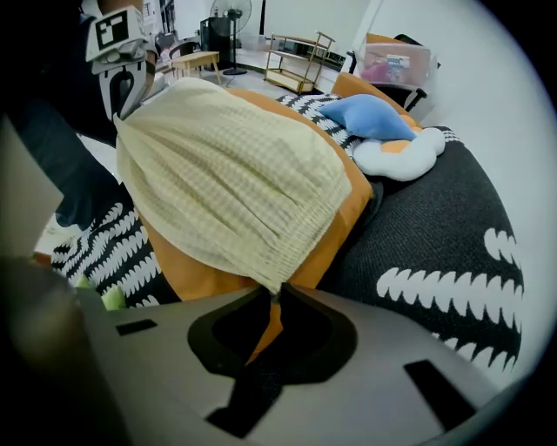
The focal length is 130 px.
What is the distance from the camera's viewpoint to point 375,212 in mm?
291

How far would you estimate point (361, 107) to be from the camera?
301mm

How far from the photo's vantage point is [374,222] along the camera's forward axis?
0.841 ft

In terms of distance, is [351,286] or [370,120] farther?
[370,120]

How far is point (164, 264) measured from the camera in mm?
114

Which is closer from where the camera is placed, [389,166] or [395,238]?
[395,238]

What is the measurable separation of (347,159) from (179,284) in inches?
13.23

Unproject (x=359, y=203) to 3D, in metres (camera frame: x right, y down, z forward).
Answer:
(0.148, -0.029, 0.216)

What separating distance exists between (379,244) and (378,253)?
22mm

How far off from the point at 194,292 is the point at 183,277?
0.02 meters

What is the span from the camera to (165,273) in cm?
11.3

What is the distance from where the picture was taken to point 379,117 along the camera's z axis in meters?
0.29

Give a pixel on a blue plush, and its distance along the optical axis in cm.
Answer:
(370, 116), 29.7 cm

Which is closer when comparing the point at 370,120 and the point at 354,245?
the point at 354,245

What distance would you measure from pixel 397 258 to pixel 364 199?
0.427 ft

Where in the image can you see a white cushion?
(396, 158)

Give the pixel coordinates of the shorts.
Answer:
(218, 175)

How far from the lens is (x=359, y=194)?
22.2 cm

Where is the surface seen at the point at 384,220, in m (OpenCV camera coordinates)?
(0.225, 0.003, 0.233)

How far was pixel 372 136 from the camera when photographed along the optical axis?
0.34 m
